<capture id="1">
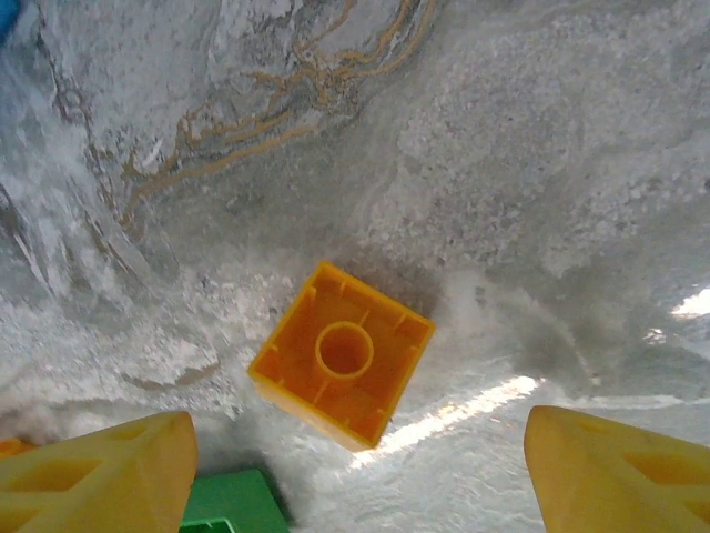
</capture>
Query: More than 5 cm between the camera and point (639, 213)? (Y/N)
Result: Y.
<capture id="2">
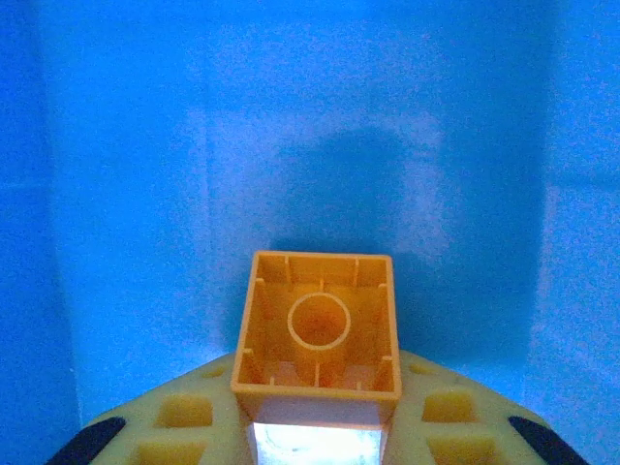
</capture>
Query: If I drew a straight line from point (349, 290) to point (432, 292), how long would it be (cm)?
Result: About 2 cm.
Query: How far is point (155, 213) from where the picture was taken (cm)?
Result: About 10 cm.
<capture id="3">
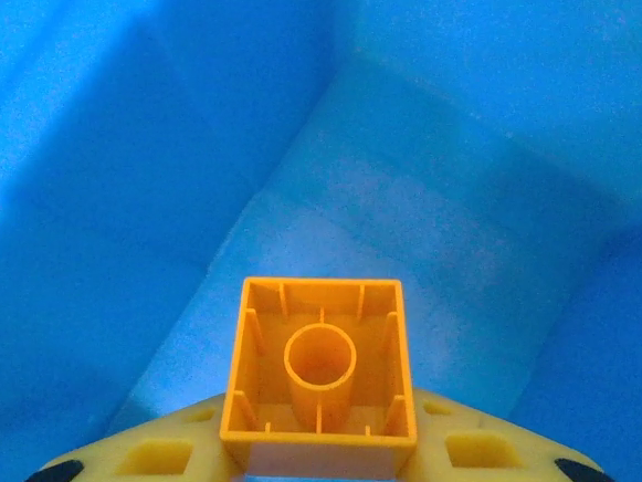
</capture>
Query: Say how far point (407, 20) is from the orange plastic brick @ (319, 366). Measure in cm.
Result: About 12 cm.
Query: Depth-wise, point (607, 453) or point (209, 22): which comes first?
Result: Point (209, 22).
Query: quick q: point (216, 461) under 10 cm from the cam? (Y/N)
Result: Y.
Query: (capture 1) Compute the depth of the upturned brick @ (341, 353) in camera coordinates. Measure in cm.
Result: About 11 cm.
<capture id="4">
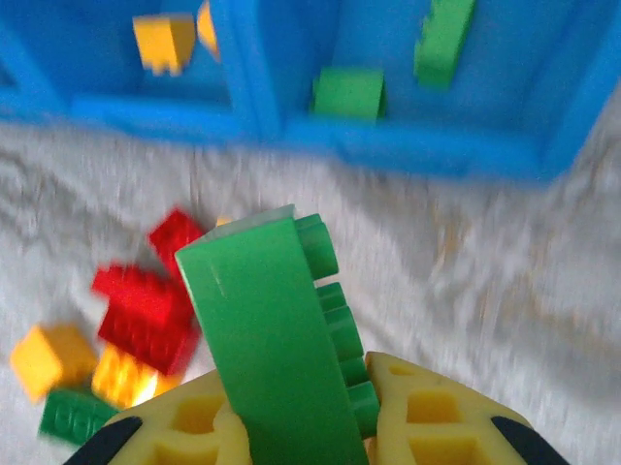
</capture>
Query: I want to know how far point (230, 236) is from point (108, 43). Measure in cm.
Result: About 28 cm.
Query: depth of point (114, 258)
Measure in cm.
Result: About 29 cm.
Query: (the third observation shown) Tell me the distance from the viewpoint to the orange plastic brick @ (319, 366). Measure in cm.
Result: About 9 cm.
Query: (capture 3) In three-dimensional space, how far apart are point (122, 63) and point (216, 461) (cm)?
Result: About 7 cm.
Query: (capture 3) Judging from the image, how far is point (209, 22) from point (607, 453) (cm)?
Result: About 15 cm.
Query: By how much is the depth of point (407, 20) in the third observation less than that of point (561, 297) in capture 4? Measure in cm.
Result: 6 cm.
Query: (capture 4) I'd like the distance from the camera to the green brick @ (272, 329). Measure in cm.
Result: About 6 cm.
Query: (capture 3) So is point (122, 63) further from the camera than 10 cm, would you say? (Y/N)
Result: N.
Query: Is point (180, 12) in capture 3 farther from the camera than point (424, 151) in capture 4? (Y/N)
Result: N.
